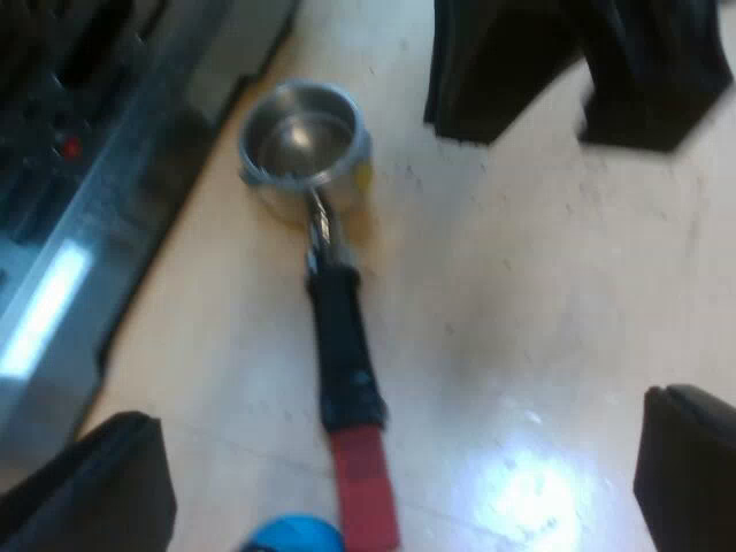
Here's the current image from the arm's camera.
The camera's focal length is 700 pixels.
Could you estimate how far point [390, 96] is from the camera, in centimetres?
36.6
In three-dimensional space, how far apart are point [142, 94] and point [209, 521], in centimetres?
18.8
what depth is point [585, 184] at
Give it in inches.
13.3
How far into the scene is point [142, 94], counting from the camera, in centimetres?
31.2
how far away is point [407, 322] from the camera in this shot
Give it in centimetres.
32.0
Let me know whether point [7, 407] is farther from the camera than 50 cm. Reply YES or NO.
NO
